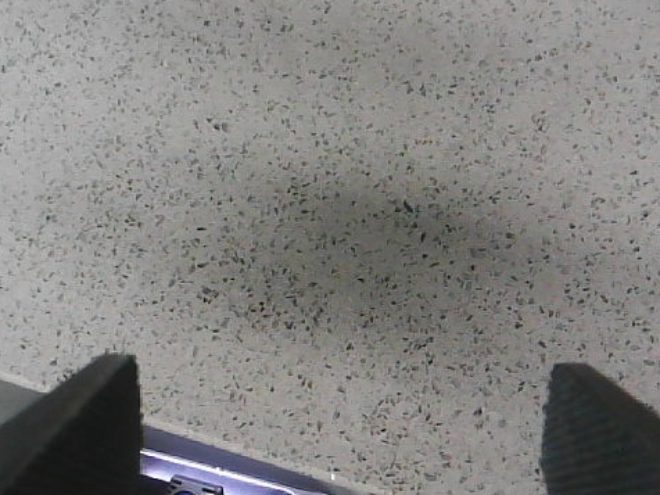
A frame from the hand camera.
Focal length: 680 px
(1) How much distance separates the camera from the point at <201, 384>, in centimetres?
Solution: roughly 25.2 cm
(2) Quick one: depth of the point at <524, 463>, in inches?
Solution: roughly 9.2 in
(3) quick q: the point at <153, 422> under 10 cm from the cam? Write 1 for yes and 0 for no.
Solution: 0
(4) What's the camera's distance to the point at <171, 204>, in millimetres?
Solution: roughly 271 mm
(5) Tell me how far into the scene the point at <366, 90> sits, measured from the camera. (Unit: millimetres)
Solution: roughly 278 mm
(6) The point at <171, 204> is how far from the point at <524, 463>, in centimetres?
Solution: roughly 16.2 cm
